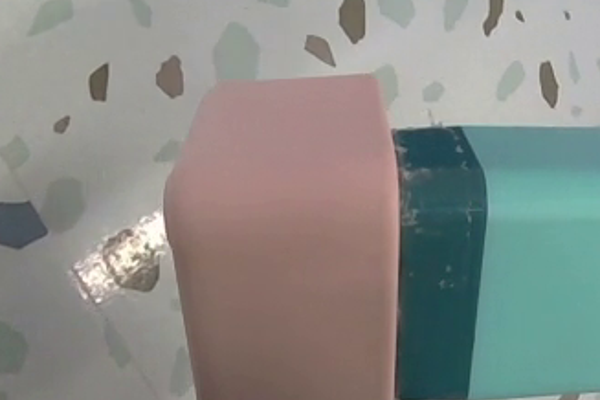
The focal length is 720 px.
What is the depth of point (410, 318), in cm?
10.7
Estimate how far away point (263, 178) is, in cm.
7.9
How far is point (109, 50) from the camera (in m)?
0.185
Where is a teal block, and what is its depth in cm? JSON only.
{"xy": [595, 210], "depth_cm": 9.8}
